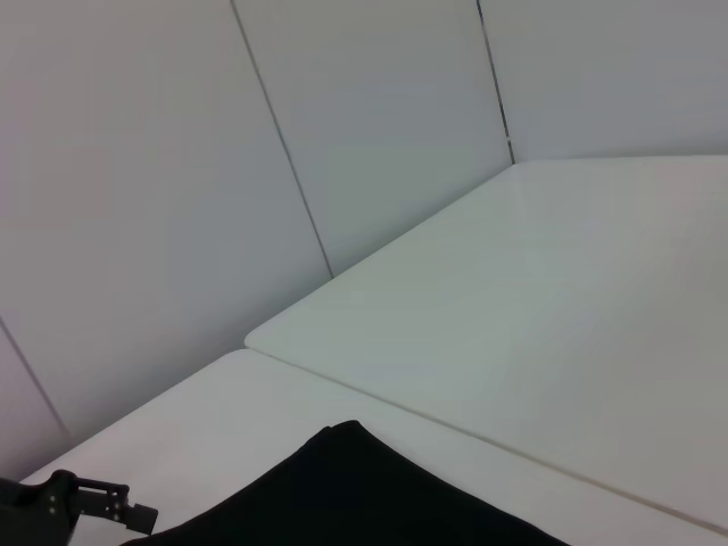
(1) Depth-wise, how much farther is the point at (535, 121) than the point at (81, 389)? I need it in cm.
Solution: 27.5
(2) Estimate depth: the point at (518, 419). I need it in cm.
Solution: 54.9
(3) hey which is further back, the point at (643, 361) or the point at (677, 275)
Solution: point at (677, 275)
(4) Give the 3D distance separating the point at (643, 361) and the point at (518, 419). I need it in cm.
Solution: 11.6
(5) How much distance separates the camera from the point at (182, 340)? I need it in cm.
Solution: 86.0
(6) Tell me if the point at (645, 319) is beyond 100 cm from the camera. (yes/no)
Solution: No.
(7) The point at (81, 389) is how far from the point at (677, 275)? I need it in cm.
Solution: 65.4
